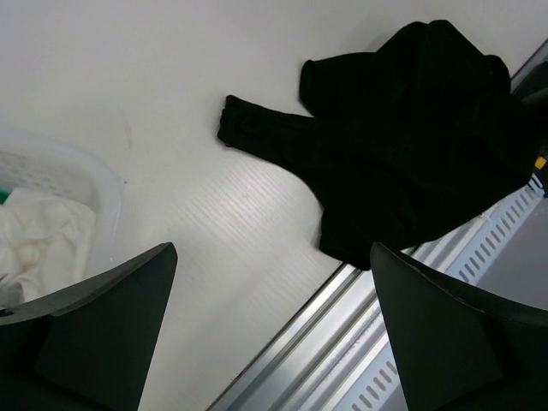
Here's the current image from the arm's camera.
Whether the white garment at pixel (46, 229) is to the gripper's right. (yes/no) No
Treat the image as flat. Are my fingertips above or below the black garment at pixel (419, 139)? Below
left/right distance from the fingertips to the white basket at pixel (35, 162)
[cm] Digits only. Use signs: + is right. -14.5
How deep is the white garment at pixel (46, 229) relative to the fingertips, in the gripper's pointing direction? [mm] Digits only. 53
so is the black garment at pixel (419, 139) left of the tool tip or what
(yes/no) No
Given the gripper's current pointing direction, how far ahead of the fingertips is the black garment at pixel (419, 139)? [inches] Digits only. 6.8
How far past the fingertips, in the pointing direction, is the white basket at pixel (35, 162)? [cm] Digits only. 6.9
